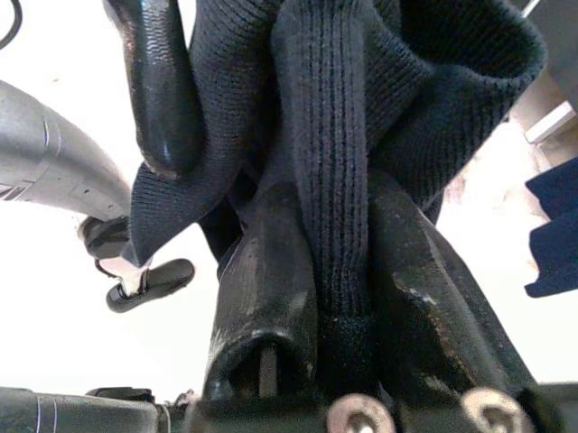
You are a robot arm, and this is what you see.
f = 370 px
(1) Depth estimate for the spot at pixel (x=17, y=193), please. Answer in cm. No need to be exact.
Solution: 30 centimetres.
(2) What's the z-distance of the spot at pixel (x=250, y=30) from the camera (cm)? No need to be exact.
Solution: Its depth is about 8 centimetres.
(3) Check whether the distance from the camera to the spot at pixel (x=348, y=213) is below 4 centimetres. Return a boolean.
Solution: false
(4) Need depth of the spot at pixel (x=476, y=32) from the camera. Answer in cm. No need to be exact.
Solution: Roughly 8 centimetres from the viewpoint.
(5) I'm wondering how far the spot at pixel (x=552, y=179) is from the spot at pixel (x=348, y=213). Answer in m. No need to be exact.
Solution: Around 1.03 metres.
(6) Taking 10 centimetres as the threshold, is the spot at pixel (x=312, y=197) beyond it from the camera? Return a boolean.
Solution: false
